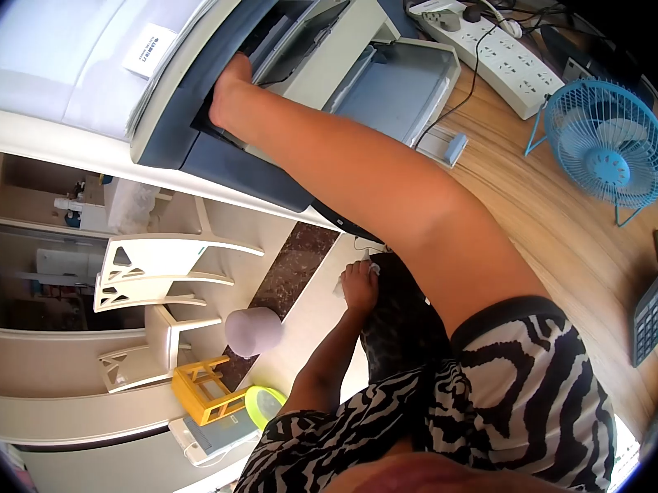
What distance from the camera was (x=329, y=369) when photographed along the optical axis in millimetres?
414

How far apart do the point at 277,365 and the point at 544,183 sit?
155.6cm

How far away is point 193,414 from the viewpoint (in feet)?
3.71

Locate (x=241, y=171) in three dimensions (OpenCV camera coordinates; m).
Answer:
(-0.113, -0.096, 0.304)

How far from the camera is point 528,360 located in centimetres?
9.6

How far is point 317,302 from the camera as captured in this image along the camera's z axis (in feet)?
4.28

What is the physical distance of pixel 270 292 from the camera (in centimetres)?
146.0

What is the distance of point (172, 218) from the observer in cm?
132.4

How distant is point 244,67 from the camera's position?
0.22 m

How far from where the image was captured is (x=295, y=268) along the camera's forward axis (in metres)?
1.39

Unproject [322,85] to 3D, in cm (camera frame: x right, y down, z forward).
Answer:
(-0.7, -20.9, 28.1)

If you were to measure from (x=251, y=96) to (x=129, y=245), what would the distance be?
1.04m

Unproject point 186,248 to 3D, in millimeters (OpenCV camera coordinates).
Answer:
(-733, 13, 1160)

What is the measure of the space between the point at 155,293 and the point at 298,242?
1041mm

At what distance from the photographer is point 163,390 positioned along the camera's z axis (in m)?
1.21
